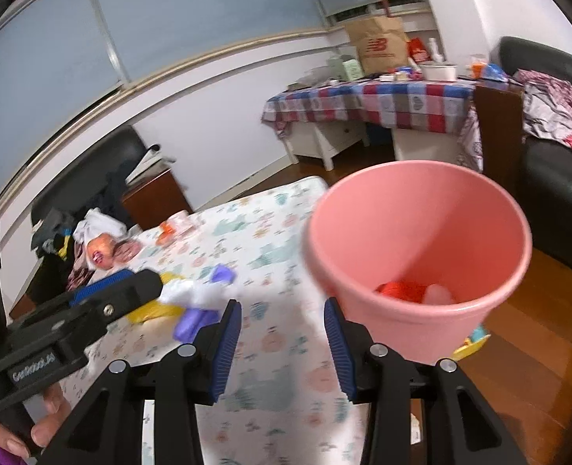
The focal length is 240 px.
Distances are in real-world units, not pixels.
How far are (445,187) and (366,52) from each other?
1.241 metres

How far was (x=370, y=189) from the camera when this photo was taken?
0.947ft

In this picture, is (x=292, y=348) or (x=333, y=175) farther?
(x=333, y=175)

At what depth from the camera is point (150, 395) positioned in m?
0.059

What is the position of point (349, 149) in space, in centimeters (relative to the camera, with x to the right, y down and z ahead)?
(46.6, -60.9, 166.6)

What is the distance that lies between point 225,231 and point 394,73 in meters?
1.143

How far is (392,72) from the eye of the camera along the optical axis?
938 millimetres

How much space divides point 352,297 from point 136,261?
404 mm

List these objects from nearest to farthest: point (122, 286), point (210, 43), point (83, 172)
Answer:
point (122, 286)
point (83, 172)
point (210, 43)

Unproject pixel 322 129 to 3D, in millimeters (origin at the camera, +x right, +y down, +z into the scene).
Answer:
(224, -626, 1366)

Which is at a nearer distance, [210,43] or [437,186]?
[437,186]

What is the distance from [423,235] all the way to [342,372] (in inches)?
12.11

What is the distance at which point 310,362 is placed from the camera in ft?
0.521

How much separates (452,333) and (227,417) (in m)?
0.190

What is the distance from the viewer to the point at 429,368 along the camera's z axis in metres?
0.065

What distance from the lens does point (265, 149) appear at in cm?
164.5

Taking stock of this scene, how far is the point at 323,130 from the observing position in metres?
1.369

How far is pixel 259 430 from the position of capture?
0.129m

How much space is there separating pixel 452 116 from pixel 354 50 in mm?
771

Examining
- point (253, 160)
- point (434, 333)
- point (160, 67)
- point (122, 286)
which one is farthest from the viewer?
point (253, 160)

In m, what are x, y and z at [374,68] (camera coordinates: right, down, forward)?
(0.492, -0.918, 1.053)

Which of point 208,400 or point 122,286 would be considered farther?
point 122,286

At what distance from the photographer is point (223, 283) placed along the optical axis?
0.693ft
